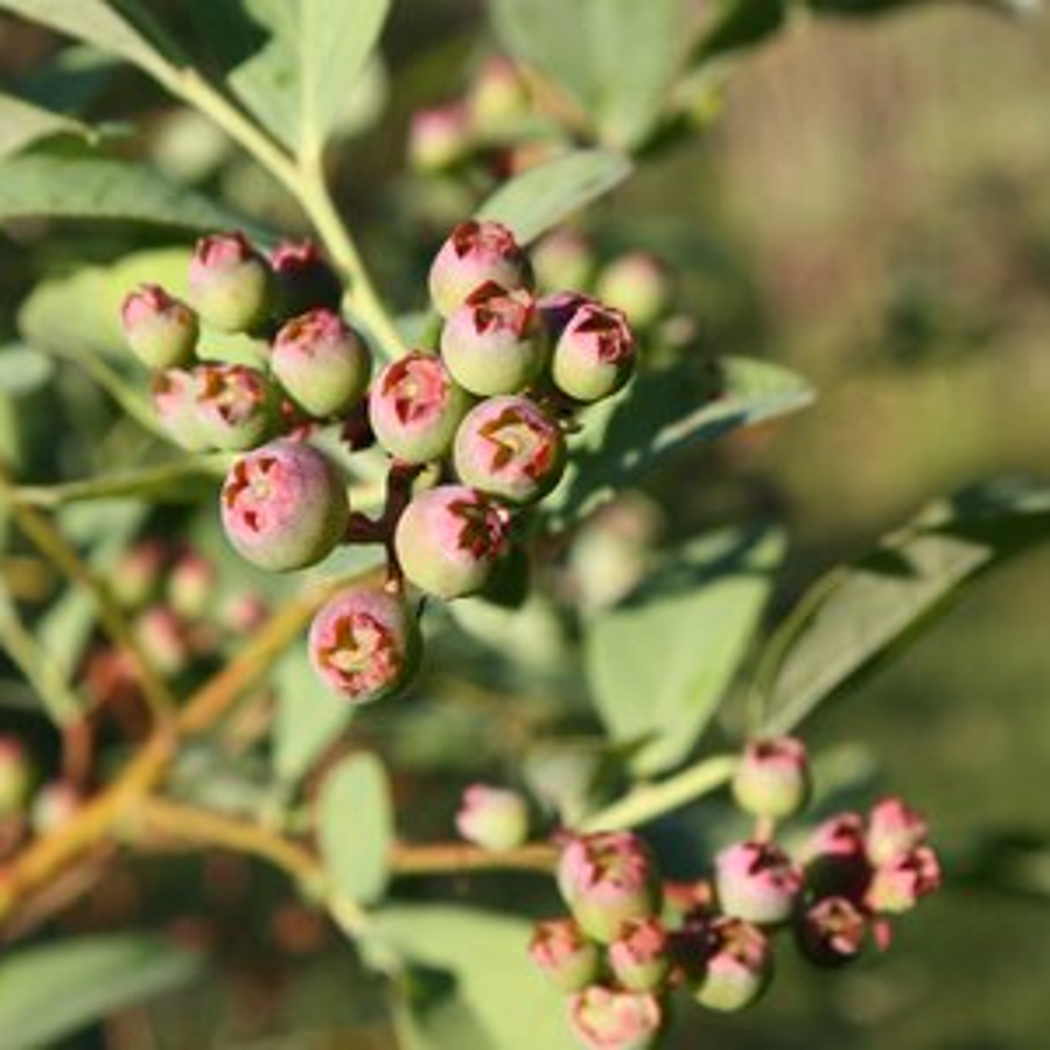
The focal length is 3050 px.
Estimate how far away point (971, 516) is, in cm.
26.7
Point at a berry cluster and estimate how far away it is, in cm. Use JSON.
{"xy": [407, 411], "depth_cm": 22.6}
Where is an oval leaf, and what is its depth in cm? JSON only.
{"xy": [355, 827], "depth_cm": 28.8}
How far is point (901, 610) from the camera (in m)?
0.274
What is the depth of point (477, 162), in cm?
33.4
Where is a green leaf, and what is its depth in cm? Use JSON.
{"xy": [57, 194], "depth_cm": 24.9}
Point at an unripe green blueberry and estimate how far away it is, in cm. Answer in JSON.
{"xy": [285, 505], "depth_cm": 22.0}
